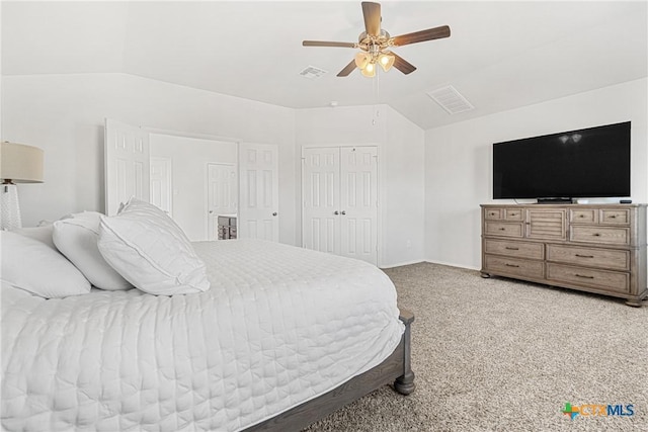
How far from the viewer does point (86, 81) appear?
346 centimetres

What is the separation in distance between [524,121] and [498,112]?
402 millimetres

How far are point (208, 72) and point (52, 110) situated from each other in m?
1.67

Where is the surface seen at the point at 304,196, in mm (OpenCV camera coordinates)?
(-325, -317, 5133)

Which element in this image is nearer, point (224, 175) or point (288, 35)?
point (288, 35)

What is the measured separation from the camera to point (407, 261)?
5.46 metres

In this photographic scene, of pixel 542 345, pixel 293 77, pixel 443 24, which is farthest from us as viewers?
pixel 293 77

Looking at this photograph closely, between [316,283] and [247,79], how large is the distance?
3.53m

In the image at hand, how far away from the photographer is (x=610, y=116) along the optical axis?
11.8 ft

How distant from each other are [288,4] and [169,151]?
4562mm

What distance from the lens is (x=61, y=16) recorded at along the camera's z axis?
98.3 inches

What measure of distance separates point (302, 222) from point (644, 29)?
439 cm

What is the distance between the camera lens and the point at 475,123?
4.89 m

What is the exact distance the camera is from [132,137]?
362cm

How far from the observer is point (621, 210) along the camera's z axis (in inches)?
124

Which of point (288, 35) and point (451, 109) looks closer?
point (288, 35)

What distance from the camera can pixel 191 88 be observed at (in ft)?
13.6

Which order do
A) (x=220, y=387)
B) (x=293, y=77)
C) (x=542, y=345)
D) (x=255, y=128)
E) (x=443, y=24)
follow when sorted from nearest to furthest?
(x=220, y=387) → (x=542, y=345) → (x=443, y=24) → (x=293, y=77) → (x=255, y=128)

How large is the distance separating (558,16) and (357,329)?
3315 mm

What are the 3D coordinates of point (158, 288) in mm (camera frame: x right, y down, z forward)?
(-594, 262, 1119)

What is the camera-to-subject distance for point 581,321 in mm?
2660

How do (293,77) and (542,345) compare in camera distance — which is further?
(293,77)

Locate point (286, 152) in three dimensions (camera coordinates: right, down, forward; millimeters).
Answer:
(-619, -1040, 5082)
